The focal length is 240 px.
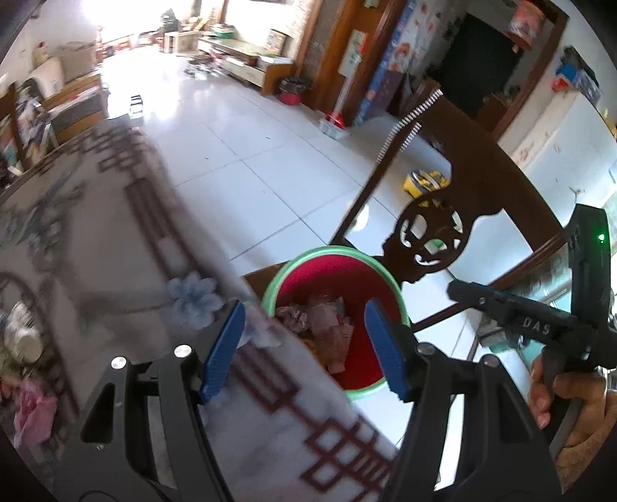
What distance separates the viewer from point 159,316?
204mm

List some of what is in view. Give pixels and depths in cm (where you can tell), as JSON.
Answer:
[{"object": "white jar", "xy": [23, 336]}, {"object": "floral cloth", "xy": [116, 251], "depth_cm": 22.3}]

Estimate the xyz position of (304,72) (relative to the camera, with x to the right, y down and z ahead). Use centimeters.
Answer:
(-2.7, -176.4, 200.2)

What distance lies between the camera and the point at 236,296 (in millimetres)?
245

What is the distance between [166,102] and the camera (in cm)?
174.4

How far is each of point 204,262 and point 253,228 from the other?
97.7cm

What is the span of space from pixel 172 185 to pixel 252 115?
1.874 meters

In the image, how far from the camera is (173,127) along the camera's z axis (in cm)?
154.0

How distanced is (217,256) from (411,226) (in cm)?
41.7

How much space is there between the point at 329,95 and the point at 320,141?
0.634 m

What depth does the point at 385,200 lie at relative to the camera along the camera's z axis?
64.74 inches

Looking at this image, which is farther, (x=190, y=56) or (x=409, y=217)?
(x=190, y=56)

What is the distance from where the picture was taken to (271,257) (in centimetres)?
114.9

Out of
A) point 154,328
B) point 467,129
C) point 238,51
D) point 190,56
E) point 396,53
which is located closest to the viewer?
point 154,328

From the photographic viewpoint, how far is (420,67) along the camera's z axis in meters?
2.183

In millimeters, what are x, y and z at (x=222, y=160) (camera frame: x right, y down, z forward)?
(-557, -541, 1435)

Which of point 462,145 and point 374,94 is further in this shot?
point 374,94

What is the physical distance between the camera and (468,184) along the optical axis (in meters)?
0.376
